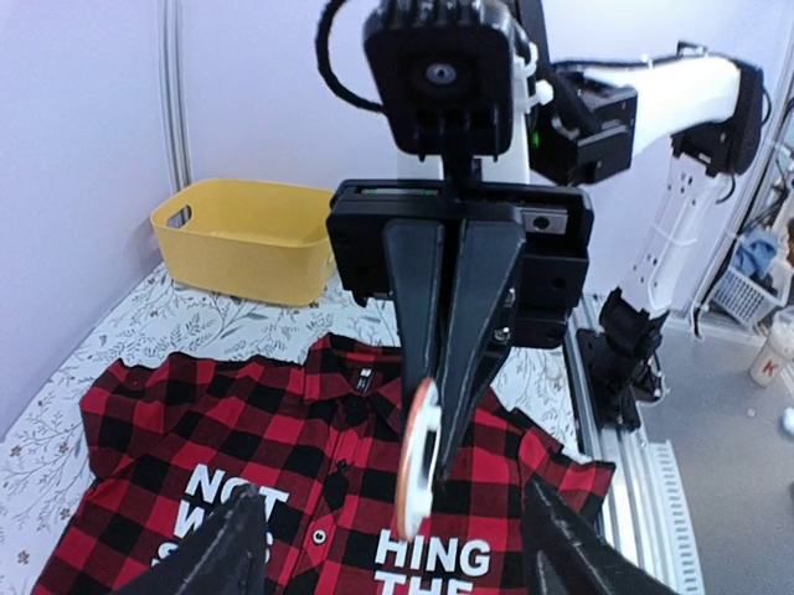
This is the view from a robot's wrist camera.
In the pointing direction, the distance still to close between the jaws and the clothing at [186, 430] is 25 centimetres.
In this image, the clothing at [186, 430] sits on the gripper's left.
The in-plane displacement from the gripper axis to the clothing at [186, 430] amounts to 23 centimetres left and 23 centimetres down.
